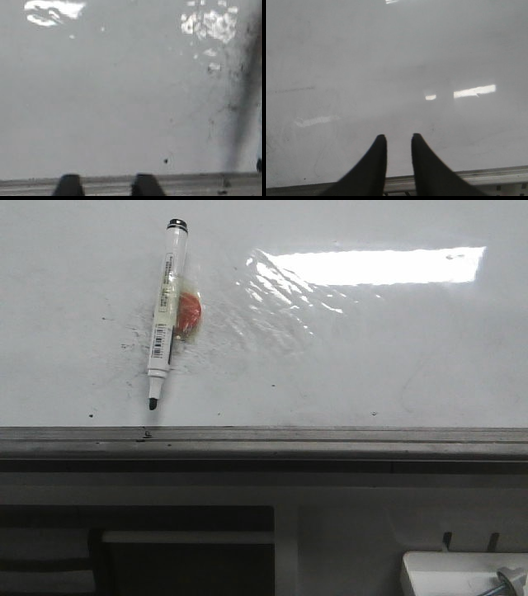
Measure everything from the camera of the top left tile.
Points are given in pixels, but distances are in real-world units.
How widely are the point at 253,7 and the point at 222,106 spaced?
56 mm

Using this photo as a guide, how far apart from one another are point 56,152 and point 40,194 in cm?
2.1

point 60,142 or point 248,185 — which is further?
point 248,185

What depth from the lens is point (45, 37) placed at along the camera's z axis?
223 mm

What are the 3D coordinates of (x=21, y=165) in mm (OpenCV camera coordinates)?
(-51, 31, 234)

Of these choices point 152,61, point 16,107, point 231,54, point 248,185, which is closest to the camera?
point 16,107

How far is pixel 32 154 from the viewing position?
0.23m

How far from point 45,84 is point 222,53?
0.325ft

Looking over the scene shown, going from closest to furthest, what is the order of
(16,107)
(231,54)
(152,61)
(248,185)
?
(16,107) < (152,61) < (231,54) < (248,185)

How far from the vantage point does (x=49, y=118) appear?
0.23m

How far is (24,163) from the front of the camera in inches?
9.22

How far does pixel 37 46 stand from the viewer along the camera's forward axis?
0.22 meters

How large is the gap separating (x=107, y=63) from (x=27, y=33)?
0.04 m

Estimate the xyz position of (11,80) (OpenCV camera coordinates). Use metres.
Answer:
(-0.053, -0.008, 0.221)

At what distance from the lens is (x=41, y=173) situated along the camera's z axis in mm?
239

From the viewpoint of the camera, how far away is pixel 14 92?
223mm

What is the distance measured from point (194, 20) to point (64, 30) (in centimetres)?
7.0

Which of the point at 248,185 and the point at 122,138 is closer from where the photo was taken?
the point at 122,138

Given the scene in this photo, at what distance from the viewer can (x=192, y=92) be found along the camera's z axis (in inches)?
10.51

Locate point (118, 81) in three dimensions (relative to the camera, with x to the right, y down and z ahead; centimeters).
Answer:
(-0.6, -0.8, 24.5)

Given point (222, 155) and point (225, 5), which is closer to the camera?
point (225, 5)

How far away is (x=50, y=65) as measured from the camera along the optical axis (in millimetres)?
227

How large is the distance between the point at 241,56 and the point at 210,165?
0.206 ft
